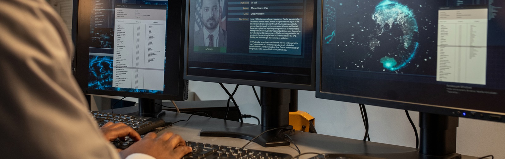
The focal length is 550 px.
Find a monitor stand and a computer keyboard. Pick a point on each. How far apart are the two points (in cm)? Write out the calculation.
Monitor stand: pixel (269, 120), depth ≈ 178.4 cm
Computer keyboard: pixel (128, 120), depth ≈ 184.1 cm
Difference in the image plane ≈ 46.4 cm
Depth difference = 184.1 - 178.4 = 5.7 cm
Distance = √(difference in the image plane² + depth difference²) = √(46.4² + 5.7²) = 46.7 cm
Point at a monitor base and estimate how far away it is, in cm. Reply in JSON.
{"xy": [251, 134], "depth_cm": 171.3}
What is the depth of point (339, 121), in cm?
254.3
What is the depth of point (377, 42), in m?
1.45
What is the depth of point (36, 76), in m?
0.90
